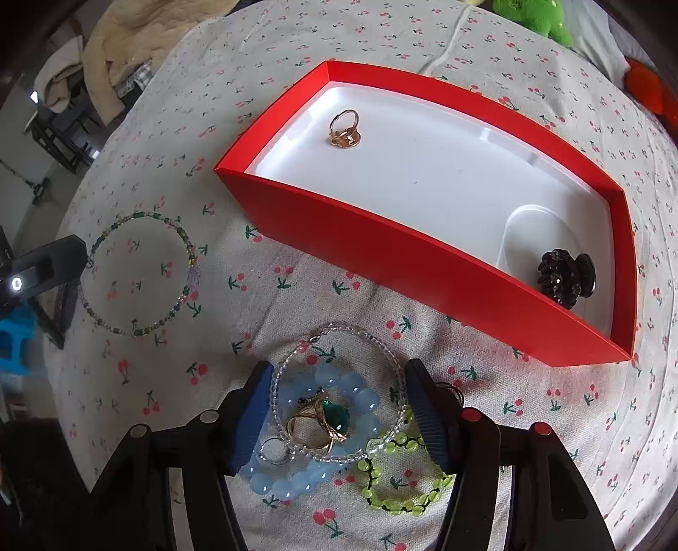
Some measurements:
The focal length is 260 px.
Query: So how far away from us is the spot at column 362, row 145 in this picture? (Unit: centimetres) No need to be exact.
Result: It's 10 centimetres away.
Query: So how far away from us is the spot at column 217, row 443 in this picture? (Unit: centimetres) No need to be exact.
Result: It's 7 centimetres away.
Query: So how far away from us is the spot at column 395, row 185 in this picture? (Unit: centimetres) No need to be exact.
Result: It's 10 centimetres away.
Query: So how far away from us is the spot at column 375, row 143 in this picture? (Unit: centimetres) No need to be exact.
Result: It's 10 centimetres away.
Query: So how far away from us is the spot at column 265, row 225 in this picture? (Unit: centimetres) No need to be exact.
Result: It's 12 centimetres away.
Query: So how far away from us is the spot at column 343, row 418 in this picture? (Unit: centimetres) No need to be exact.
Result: It's 11 centimetres away.
